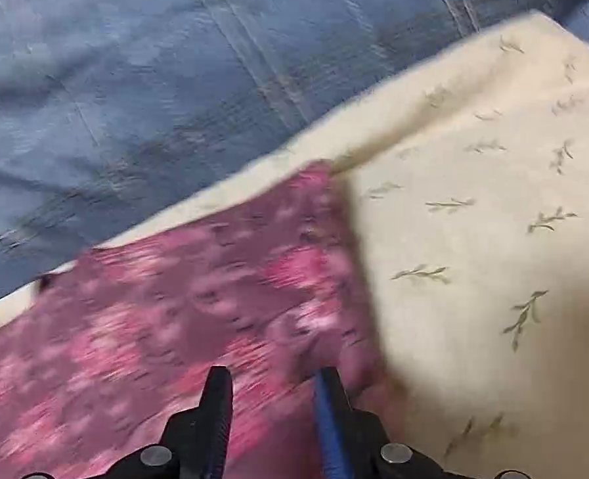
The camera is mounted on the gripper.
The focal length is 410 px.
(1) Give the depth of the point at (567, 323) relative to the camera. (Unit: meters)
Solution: The depth of the point at (567, 323) is 0.117 m.
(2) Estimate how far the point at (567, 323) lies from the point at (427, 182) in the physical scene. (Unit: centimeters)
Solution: The estimated distance from the point at (567, 323) to the point at (427, 182) is 11.0 cm.
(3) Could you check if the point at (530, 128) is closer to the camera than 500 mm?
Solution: Yes
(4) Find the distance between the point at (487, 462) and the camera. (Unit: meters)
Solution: The estimated depth of the point at (487, 462) from the camera is 0.102 m.
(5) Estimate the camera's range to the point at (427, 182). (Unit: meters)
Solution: The distance between the lens and the point at (427, 182) is 0.206 m.
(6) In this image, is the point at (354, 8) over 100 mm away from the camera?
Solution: Yes
